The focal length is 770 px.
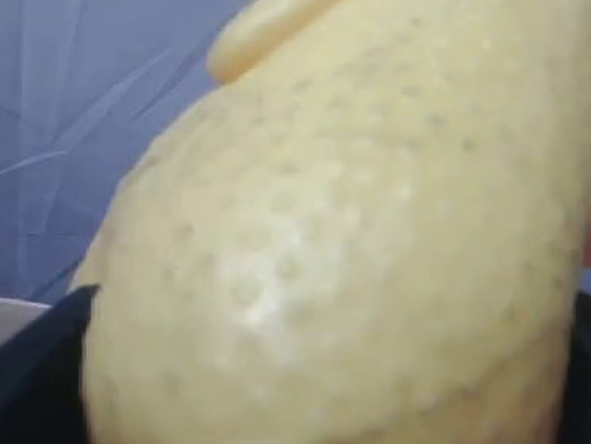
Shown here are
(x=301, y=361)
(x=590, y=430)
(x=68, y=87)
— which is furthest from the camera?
(x=68, y=87)

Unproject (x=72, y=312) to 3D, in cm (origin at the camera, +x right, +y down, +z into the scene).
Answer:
(-3.0, 1.2, 10.7)

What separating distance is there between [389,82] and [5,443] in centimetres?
5.9

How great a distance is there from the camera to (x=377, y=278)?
3.16 inches

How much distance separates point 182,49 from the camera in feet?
1.636

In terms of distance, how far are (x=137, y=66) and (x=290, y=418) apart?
45.3 centimetres

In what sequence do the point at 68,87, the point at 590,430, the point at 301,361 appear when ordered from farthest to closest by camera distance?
the point at 68,87
the point at 590,430
the point at 301,361

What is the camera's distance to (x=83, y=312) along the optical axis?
10.7 cm

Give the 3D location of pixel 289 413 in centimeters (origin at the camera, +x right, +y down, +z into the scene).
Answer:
(-0.1, 1.8, 7.7)

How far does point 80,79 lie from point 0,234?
0.134 meters

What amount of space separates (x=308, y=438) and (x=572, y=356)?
0.048 meters

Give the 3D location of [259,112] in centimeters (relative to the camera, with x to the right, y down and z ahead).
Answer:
(-0.5, -1.4, 9.5)

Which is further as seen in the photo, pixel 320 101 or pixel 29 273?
pixel 29 273

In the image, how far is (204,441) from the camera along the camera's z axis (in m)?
0.079

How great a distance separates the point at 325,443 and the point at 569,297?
4.2 cm

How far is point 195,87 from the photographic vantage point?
51.5 centimetres

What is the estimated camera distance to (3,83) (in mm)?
498

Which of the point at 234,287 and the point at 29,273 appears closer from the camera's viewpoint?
the point at 234,287

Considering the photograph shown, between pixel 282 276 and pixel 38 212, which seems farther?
pixel 38 212

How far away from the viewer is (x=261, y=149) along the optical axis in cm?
8.9

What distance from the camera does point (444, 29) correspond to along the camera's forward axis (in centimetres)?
10.3

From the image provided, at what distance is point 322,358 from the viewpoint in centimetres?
7.7
